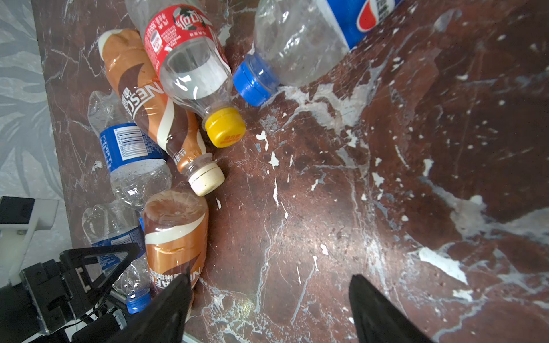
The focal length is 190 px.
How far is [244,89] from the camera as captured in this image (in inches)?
5.52

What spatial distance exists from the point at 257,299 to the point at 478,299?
0.556 ft

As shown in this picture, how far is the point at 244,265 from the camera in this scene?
0.206 m

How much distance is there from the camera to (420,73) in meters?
0.118

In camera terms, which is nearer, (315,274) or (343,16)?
(343,16)

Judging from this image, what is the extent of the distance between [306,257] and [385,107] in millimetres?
125

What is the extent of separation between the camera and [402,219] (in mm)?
131

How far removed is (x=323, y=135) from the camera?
15.1 centimetres

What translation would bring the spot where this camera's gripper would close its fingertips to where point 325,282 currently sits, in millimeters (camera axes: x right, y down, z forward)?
(50, 35, 68)

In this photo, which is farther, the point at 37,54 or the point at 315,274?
the point at 37,54

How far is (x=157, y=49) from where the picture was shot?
0.464 feet

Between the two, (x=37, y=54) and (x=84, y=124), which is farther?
(x=37, y=54)

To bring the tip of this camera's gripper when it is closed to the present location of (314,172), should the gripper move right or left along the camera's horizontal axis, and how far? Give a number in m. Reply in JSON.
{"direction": "right", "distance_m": 0.039}

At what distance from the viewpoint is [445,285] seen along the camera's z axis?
0.403 feet

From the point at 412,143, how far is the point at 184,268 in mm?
213

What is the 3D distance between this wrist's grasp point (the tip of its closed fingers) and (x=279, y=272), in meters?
0.099

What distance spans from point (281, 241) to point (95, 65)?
402 millimetres

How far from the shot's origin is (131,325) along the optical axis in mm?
64

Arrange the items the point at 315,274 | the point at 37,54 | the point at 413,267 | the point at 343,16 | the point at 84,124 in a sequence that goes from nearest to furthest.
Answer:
the point at 343,16 → the point at 413,267 → the point at 315,274 → the point at 84,124 → the point at 37,54

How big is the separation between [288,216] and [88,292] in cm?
23.3

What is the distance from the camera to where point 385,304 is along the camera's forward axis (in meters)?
0.072

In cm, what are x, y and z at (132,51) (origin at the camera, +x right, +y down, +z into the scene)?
(-12.0, -10.2, 17.2)

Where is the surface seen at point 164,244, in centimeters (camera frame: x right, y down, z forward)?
(-9.1, 5.8, 17.0)

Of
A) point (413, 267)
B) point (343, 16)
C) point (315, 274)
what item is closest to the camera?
point (343, 16)

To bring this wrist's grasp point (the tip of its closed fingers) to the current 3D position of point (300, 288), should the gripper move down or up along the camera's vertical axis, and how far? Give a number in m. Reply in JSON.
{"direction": "down", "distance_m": 0.047}

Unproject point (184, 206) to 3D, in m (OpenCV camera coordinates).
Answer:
(-0.078, 0.030, 0.183)

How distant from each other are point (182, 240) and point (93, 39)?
1.194 ft
